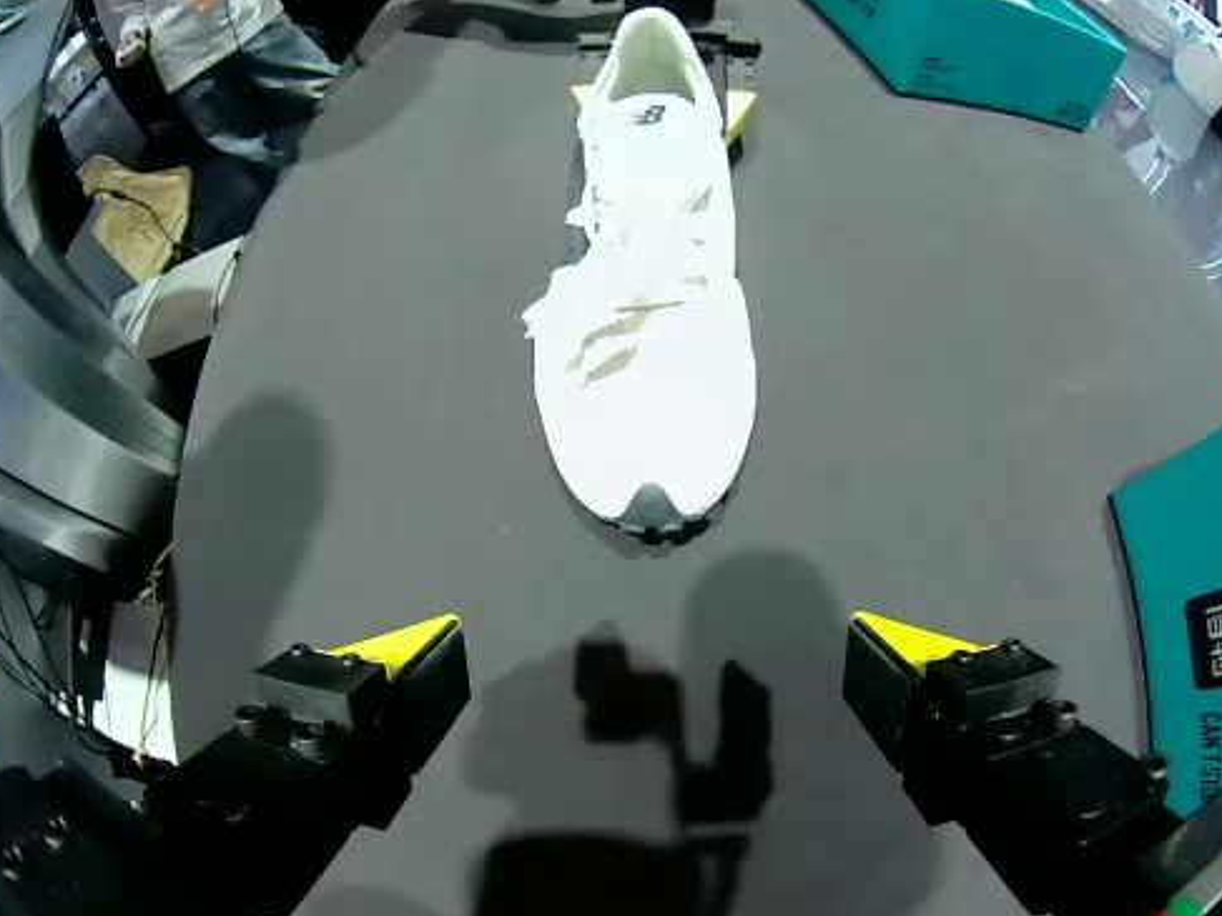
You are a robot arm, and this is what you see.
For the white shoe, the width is 86 mm.
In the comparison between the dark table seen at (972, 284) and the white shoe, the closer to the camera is the white shoe.
